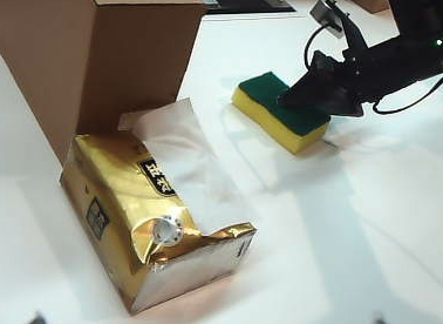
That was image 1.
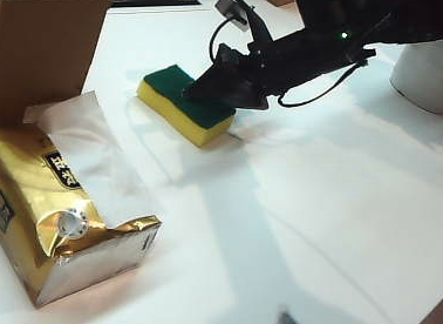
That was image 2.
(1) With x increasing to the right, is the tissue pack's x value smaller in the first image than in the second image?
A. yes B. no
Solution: B.
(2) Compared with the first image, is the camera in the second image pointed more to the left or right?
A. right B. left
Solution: A.
